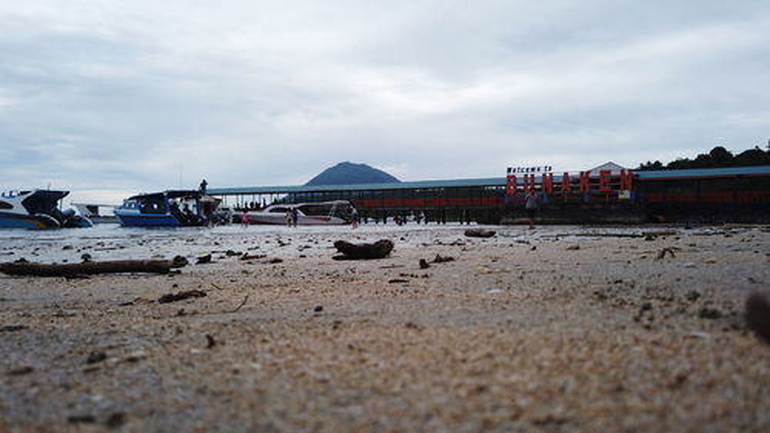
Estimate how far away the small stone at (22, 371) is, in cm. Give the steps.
Opposite edges: (6, 373), (34, 368)
Real size ≈ 13.2 cm
Size in the image = sqrt((34 - 6)^2 + (373 - 368)^2) = 28 px
Focal length ≈ 580 px
Depth = focal length * real size / size in the image = 580 * 13.2 / 28 = 273.4 cm
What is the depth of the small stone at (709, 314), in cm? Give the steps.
Opposite edges: (697, 312), (721, 314)
Real size ≈ 12.8 cm
Size in the image = sqrt((721 - 697)^2 + (314 - 312)^2) = 24 px
Depth = focal length * real size / size in the image = 580 * 12.8 / 24 = 309.3 cm
